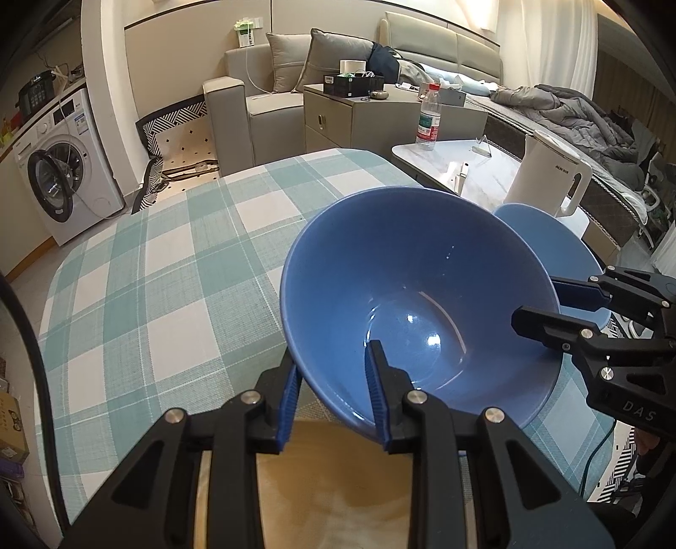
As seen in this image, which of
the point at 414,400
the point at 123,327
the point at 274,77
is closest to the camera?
the point at 414,400

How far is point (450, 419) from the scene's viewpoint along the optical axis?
0.209 ft

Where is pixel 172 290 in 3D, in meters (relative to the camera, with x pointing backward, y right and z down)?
(-0.255, -0.188, 0.011)

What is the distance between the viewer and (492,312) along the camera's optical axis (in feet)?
0.545

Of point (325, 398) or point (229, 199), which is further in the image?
point (229, 199)

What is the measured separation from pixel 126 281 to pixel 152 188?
55.57 inches

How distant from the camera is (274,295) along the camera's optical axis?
0.255 meters

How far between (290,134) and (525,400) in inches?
54.61

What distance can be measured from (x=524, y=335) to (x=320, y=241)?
13.5cm

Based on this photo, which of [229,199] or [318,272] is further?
[229,199]

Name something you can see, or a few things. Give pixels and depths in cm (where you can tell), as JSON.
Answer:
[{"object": "large blue bowl", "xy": [414, 274], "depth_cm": 20.0}, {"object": "checked tablecloth", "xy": [169, 253], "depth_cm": 29.1}, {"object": "white kettle", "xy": [545, 173], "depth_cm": 39.1}, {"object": "water bottle", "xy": [429, 118]}]

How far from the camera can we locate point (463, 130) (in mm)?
854

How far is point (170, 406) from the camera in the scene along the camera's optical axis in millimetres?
175

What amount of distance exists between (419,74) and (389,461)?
5.872ft

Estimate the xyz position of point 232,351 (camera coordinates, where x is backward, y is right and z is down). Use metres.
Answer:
(-0.216, -0.093, 0.064)

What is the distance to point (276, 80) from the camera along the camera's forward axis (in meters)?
1.268

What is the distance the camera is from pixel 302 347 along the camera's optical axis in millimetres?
106

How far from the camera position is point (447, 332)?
0.615 feet
